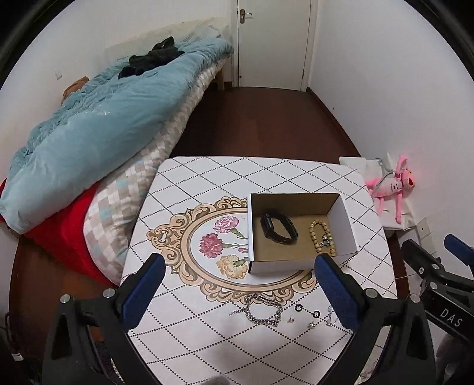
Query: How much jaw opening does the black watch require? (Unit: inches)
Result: 3.0 in
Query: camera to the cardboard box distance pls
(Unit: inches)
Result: 13.1 in
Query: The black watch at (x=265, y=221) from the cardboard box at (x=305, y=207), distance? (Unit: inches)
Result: 3.4 in
